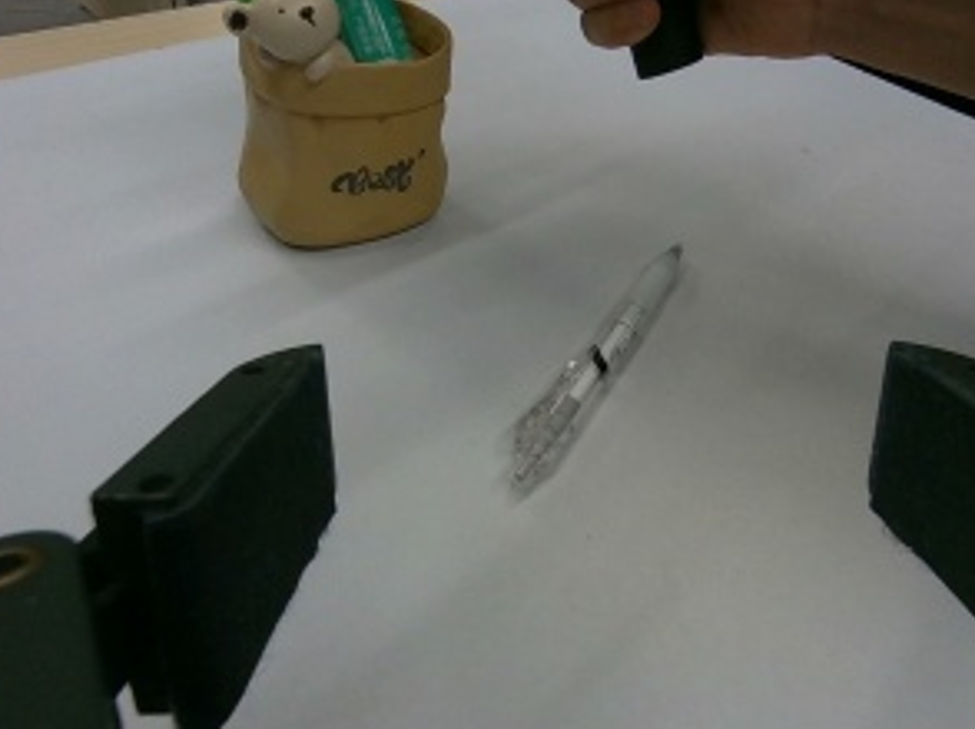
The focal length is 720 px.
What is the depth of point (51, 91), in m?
0.348
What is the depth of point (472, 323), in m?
0.273
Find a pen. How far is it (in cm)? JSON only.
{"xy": [548, 425], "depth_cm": 23.5}
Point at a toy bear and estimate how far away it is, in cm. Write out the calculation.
Pixel: (290, 18)
Endpoints: (262, 54), (333, 0)
Apparent size = √((333 − 262)² + (54 − 0)²) = 89 px
Actual size ≈ 2.9 cm
Depth = focal length × actual size / apparent size = 720 × 2.9 / 89 = 23.5 cm
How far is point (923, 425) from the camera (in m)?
0.088
